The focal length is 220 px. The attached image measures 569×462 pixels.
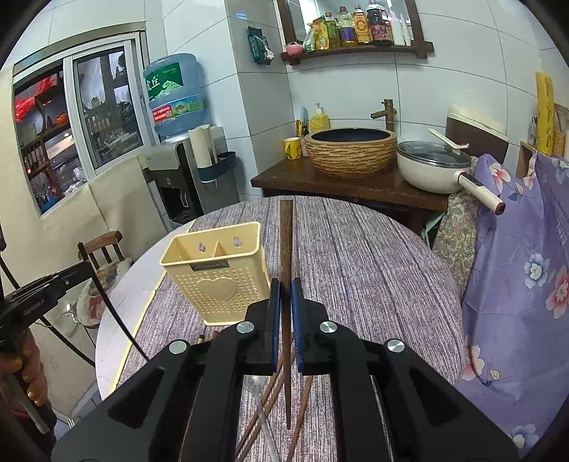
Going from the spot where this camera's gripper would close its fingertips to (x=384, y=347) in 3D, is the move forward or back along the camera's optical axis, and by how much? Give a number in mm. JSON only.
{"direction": "back", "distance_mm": 70}

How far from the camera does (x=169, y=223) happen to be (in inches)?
44.40

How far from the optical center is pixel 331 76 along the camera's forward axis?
902 mm

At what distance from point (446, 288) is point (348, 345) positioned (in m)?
0.38

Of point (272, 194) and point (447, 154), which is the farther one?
point (272, 194)

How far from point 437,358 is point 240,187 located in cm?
106.8

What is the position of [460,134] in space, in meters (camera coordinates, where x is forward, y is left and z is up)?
(0.562, -0.656, 0.355)

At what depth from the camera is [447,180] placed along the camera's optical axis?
51.6 cm

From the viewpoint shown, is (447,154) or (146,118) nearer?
(447,154)

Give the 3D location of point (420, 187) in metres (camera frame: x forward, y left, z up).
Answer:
(0.609, -0.441, 0.137)

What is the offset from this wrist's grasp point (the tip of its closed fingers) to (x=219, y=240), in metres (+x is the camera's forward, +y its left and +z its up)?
(0.194, 0.101, 0.020)

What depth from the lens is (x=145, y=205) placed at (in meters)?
0.99

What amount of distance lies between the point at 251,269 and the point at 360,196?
557 mm

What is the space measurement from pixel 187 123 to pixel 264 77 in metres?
0.43

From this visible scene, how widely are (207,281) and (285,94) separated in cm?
110.7

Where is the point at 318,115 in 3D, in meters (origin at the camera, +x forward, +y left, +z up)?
(1.009, -0.172, 0.586)

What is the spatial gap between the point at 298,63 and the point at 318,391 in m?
1.31

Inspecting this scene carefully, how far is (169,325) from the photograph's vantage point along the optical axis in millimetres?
349

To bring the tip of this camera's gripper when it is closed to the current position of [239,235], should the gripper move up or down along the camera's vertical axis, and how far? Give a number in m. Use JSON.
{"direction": "up", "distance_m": 0.028}

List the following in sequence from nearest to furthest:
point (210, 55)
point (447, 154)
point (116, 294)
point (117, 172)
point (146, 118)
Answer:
point (116, 294) < point (447, 154) < point (210, 55) < point (117, 172) < point (146, 118)

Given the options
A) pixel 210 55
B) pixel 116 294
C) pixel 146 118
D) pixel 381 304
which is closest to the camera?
pixel 381 304

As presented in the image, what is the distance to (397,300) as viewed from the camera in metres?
0.33

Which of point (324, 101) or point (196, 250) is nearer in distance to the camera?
point (196, 250)

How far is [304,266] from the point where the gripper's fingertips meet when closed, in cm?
31.8

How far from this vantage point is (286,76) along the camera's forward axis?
100.3 cm

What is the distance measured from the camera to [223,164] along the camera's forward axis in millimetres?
875

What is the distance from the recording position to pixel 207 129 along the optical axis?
2.462 ft
